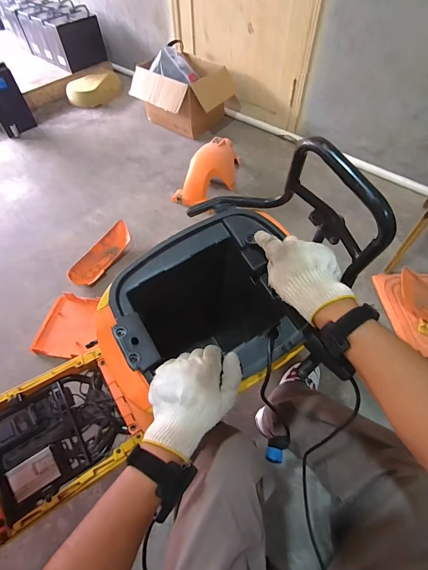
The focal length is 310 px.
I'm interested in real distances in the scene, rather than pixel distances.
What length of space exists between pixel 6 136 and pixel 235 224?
203.8cm

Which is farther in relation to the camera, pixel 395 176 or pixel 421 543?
pixel 395 176

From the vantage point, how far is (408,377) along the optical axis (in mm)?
301

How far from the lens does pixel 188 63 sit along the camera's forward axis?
1.702 meters

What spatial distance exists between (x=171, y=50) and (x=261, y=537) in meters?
2.028

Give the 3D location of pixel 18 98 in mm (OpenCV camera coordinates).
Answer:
(-1138, -1091, 1771)

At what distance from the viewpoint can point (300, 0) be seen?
131.2cm

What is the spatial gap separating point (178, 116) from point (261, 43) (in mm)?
554

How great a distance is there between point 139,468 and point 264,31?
6.210 ft

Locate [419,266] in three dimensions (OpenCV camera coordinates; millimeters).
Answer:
(867, -80, 1288)

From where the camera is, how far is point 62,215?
149.9 centimetres

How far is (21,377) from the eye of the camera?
41.02 inches

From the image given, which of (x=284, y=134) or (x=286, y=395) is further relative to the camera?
(x=284, y=134)

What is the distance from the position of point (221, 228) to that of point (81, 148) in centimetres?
163.0

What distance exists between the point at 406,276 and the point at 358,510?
0.841 metres

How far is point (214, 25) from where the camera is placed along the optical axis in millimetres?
1633

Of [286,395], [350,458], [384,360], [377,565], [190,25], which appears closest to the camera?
[384,360]

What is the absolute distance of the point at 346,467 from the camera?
21.91 inches

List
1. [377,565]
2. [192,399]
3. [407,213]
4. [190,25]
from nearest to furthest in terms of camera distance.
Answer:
1. [192,399]
2. [377,565]
3. [407,213]
4. [190,25]

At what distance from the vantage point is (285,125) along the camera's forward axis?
1.758 m

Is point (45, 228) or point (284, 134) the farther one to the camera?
point (284, 134)

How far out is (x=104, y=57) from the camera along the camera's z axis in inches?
86.69

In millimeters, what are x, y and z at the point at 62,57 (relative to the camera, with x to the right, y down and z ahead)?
(-1028, -1540, 2047)
